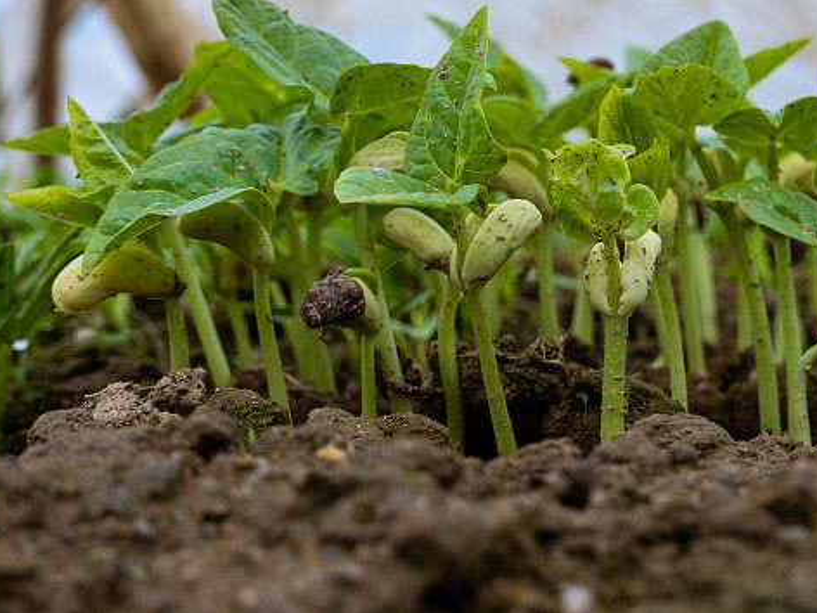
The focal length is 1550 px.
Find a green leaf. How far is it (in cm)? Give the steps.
Position in the image: (192, 184)
Opposite edges: (87, 245), (281, 144)
Span in the image = √((281 - 87)² + (245 - 144)²) = 219 px
Actual span ≈ 5.9 cm
Distance from the camera = focal length × actual span / span in the image = 1550 × 5.9 / 219 = 41.8 cm
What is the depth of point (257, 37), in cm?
45.6
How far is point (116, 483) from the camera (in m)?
0.364
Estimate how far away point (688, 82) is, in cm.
43.7
